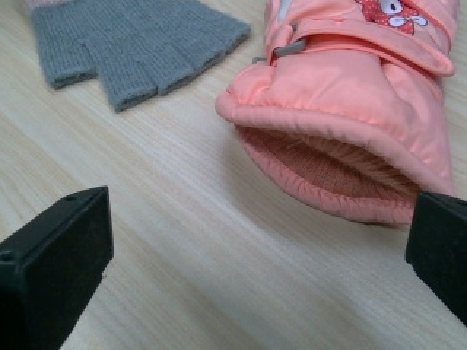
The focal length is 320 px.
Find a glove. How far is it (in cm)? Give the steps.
Position in the image: (142, 44)
Edge pixels: (40, 56), (224, 56)
Size in the image = 224 - 40 = 184 px
Real size ≈ 10.8 cm
Distance from the camera = focal length · real size / size in the image = 320 · 10.8 / 184 = 18.8 cm
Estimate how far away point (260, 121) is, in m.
0.112
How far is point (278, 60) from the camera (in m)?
0.131
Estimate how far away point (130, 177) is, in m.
0.151
